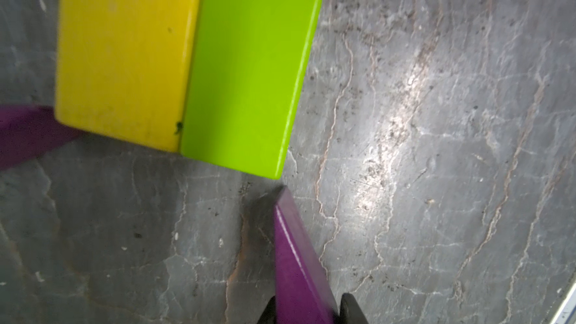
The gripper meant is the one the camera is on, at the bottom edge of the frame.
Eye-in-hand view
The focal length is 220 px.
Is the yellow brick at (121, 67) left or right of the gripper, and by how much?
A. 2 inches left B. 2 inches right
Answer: A
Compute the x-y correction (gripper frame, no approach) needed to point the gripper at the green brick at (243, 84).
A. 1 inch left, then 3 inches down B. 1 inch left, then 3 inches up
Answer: B
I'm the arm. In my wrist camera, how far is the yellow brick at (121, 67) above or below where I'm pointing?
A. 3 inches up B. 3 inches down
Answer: A
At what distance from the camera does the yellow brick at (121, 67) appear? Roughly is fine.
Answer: 2 inches
